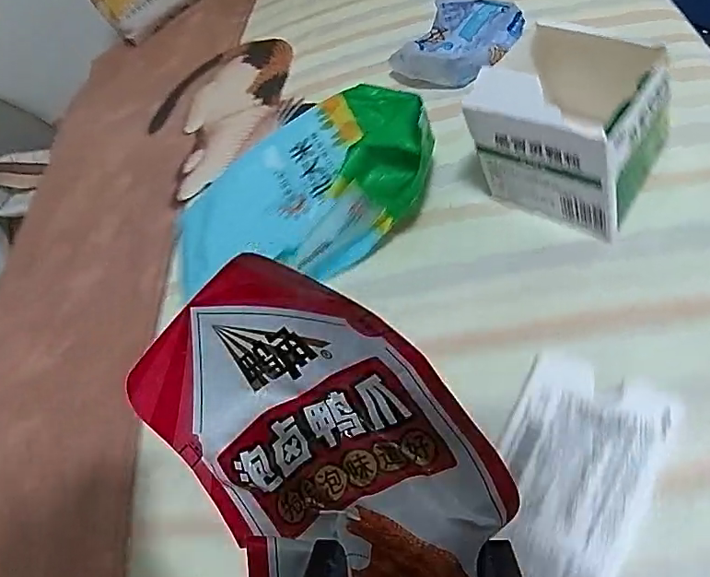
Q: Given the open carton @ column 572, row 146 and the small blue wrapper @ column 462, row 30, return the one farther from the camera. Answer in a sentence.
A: The small blue wrapper, it's more distant.
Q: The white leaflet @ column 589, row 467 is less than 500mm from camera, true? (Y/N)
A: Y
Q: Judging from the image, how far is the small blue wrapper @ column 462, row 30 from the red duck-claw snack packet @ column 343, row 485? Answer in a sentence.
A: The distance is about 352mm.
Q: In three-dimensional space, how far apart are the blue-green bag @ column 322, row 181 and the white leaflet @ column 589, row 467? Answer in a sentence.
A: That's roughly 204mm.
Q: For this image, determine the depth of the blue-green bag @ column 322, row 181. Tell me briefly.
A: 315mm.
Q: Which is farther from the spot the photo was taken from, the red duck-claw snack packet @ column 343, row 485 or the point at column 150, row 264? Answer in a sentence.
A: The point at column 150, row 264 sits farther back.
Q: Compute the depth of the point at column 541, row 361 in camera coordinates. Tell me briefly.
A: Estimated at 252mm.
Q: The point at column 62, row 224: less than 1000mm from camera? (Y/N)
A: Y
